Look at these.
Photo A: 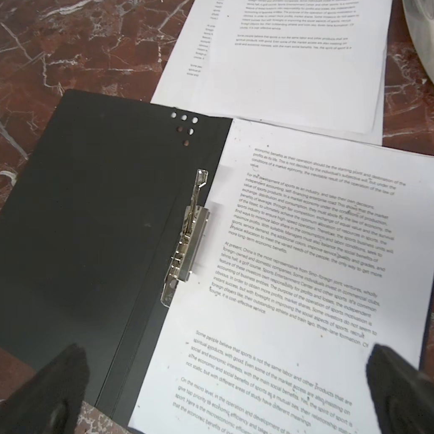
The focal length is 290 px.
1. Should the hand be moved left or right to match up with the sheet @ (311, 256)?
right
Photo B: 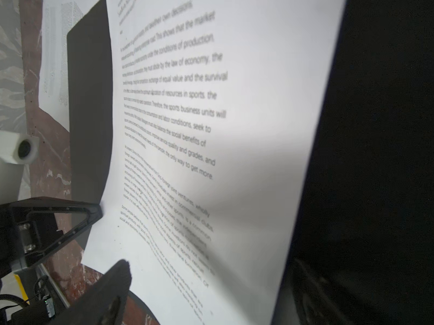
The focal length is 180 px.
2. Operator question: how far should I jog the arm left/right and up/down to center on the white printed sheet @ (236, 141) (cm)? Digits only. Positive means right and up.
(+1.4, +5.7)
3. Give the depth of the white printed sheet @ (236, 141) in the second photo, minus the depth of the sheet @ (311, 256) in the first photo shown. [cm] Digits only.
-17.8
